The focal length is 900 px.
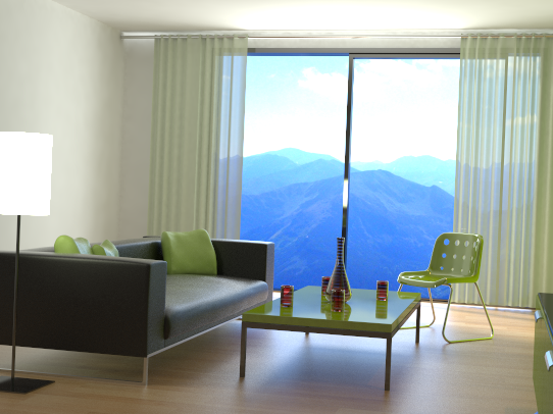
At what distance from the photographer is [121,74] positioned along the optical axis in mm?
9543

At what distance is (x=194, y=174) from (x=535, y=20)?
3.63 metres

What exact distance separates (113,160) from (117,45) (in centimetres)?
120

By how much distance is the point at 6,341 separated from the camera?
477 cm

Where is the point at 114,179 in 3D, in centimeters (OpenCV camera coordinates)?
(-169, -28, 949)

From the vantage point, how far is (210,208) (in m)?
9.23

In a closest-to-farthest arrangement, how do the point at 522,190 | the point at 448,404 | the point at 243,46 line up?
the point at 448,404
the point at 522,190
the point at 243,46

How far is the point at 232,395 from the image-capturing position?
445 centimetres

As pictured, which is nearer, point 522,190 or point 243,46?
point 522,190

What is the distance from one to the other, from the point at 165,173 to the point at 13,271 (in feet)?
15.3

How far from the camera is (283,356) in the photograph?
557 centimetres

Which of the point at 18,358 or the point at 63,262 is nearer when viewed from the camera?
the point at 63,262

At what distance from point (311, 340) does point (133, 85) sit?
438 centimetres

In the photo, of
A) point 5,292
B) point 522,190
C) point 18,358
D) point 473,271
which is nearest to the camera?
point 5,292

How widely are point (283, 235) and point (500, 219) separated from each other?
7.01 metres

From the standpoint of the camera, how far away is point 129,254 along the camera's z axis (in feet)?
20.4

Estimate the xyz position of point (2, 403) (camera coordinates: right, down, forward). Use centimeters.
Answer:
(-124, 89, 411)

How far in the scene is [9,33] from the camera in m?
7.39

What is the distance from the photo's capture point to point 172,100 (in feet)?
30.7

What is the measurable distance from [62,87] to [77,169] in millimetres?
824

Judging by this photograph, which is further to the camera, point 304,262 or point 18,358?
point 304,262

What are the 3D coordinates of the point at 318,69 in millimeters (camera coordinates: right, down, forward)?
(713, -2312, 15215)

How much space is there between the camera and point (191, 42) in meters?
9.28
